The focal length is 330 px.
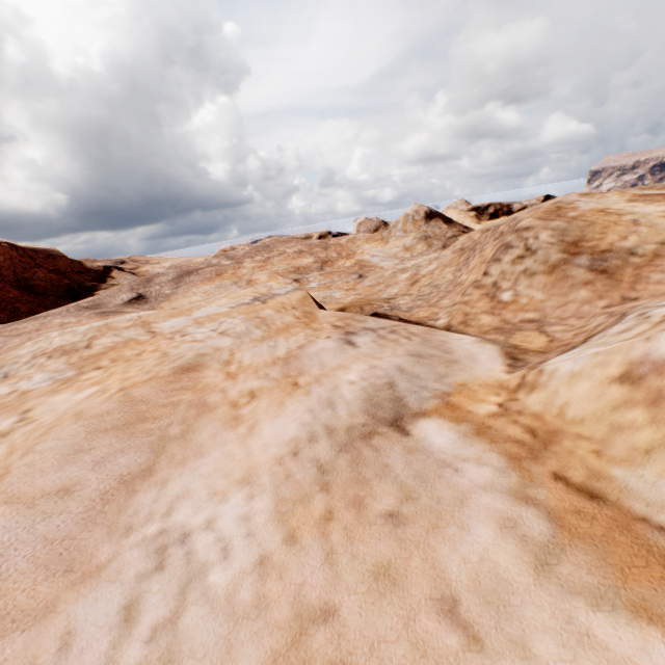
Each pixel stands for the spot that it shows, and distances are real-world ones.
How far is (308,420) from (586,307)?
4275 millimetres

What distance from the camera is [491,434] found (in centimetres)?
271

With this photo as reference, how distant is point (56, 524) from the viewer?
2473 millimetres

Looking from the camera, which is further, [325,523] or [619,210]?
[619,210]

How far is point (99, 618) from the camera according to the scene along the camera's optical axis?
187cm

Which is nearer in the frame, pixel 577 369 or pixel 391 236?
pixel 577 369

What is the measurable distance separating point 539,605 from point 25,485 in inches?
149

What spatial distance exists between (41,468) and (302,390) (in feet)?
8.10

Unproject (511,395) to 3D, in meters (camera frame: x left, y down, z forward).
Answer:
(-1.75, 0.61, 3.24)

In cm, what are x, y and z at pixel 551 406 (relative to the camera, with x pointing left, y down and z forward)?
(-191, 65, 290)

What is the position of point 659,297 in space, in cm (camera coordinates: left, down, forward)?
(-390, -42, 397)

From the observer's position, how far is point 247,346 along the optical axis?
205 inches

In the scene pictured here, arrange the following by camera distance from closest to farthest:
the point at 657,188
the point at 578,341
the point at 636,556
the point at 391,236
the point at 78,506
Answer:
the point at 636,556 → the point at 78,506 → the point at 578,341 → the point at 657,188 → the point at 391,236

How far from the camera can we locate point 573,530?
5.98 feet

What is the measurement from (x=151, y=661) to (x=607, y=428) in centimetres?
317

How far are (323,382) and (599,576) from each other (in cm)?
269

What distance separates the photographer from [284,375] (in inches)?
163

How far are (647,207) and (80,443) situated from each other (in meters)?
8.80

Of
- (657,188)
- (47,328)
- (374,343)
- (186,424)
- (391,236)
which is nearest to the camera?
(186,424)

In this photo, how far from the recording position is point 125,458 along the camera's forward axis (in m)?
3.09

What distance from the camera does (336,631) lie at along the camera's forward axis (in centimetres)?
163

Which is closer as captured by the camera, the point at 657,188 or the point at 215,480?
the point at 215,480

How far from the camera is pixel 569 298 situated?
493 cm
